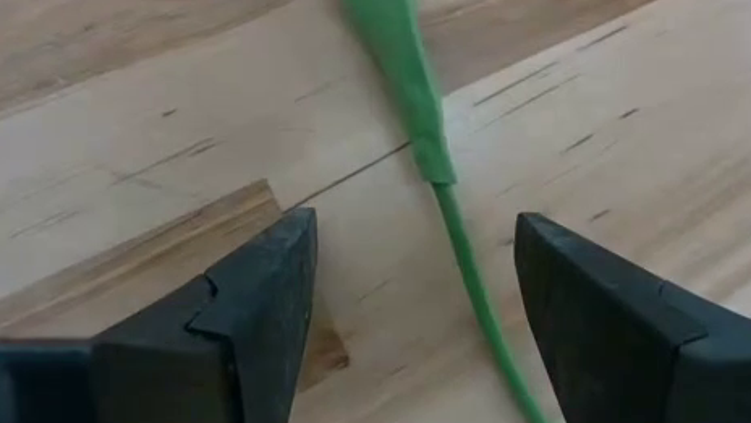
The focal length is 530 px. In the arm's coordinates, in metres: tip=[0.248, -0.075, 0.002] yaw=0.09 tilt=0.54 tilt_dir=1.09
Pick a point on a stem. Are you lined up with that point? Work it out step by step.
Stem: pixel (413, 127)
Going straight down, the gripper lands at: (408, 235)
Error right in the picture ≈ 0.000 m
Error up in the picture ≈ 0.024 m
Picture right, in the arm's axes = (cos(yaw), sin(yaw)) = (cos(0.09), sin(0.09)) = (0.996, 0.090)
Picture up, in the arm's axes = (-sin(yaw), cos(yaw)) = (-0.090, 0.996)
Move = error right · picture right + error up · picture up = 0.000 · (0.996, 0.090) + 0.024 · (-0.090, 0.996) = (-0.002, 0.024) m
New position = tip + move = (0.248, -0.075) + (-0.002, 0.024) = (0.246, -0.051) m
Length of the move = √((-0.002)² + 0.024²) = 0.024 m
Lined up (within 0.02 m)? 0.024 ≥ 0.02, so no
